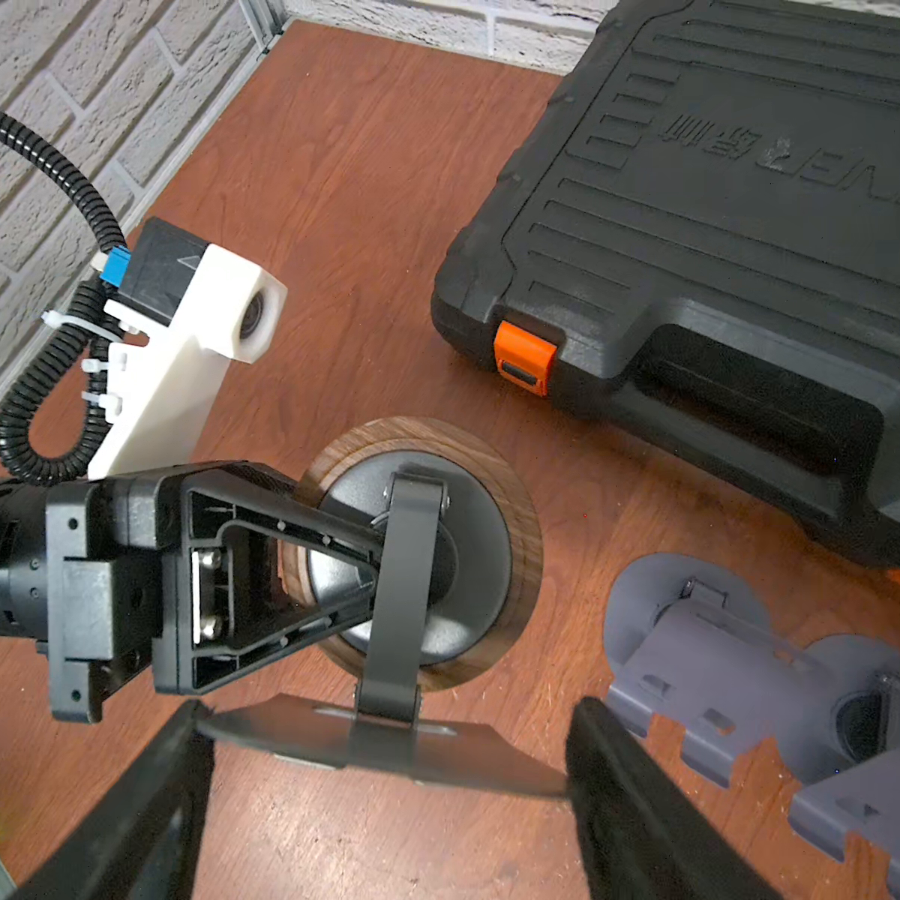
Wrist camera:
> Measure how far the black tool case @ <830, 235> is from the gripper's fingertips. Answer in a sentence.
I'd put it at 314 mm.
